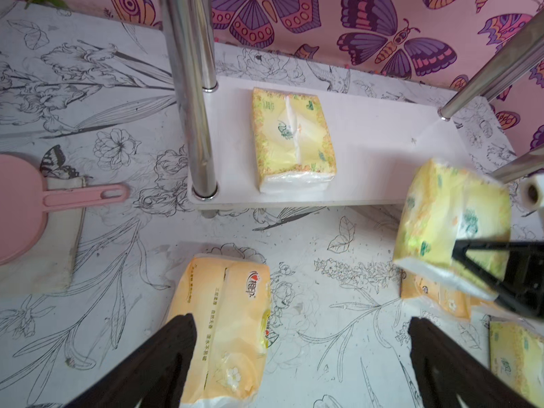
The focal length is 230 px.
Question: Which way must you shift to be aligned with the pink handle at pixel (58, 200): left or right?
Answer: left

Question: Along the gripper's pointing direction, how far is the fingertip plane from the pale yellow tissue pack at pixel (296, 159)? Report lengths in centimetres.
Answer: about 19.9 cm

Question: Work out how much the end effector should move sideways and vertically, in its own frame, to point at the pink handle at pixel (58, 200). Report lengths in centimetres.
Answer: left 29.1 cm, then down 3.5 cm

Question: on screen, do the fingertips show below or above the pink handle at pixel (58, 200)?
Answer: below

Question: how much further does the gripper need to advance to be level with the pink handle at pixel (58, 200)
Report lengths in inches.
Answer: about 7.1 in

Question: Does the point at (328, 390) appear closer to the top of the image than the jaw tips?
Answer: no

